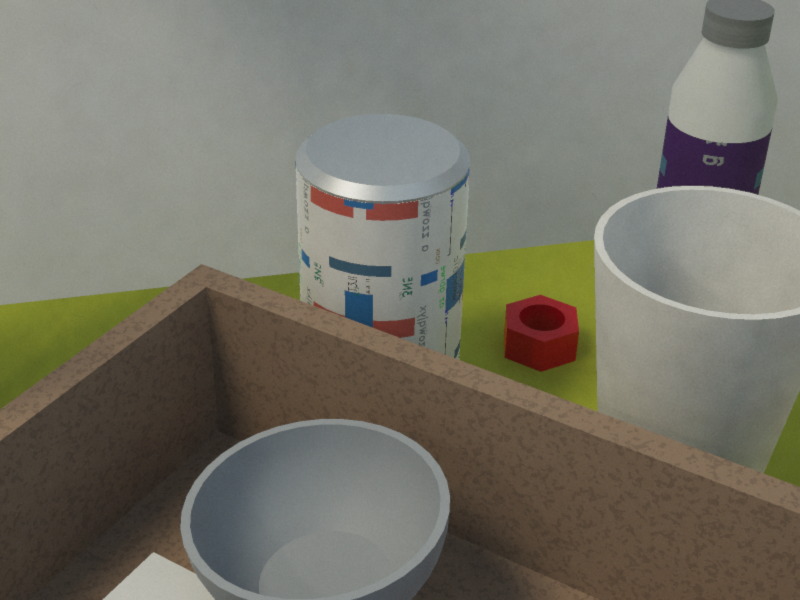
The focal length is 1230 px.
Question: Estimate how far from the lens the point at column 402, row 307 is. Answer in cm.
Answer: 46.6

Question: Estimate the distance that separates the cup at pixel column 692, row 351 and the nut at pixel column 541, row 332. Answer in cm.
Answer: 13.9

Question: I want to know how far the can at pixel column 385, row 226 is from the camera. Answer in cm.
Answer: 44.5

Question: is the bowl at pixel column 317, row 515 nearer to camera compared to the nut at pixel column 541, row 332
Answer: yep

